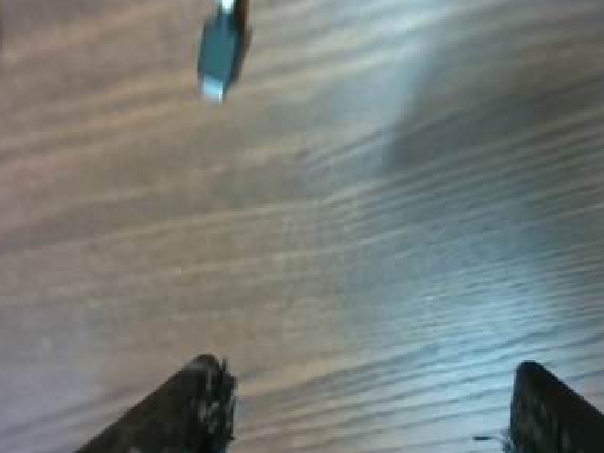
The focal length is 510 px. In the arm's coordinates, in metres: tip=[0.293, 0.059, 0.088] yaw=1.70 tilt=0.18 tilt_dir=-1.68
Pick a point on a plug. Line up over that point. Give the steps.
Plug: pixel (222, 35)
Spot straight below the gripper: (427, 196)
Error right in the picture ≈ -0.070 m
Error up in the picture ≈ 0.054 m
Picture right, in the arm's axes = (cos(yaw), sin(yaw)) = (cos(1.70), sin(1.70)) = (-0.129, 0.992)
Picture up, in the arm's axes = (-sin(yaw), cos(yaw)) = (-0.992, -0.129)
Move = error right × picture right + error up × picture up = -0.070 × (-0.129, 0.992) + 0.054 × (-0.992, -0.129) = (-0.045, -0.076) m
Goal = tip + move = (0.293, 0.059) + (-0.045, -0.076) = (0.248, -0.017) m
Length of the move = √((-0.045)² + (-0.076)²) = 0.088 m
Lined up before the move (within 0.02 m)? 0.088 ≥ 0.02, so no
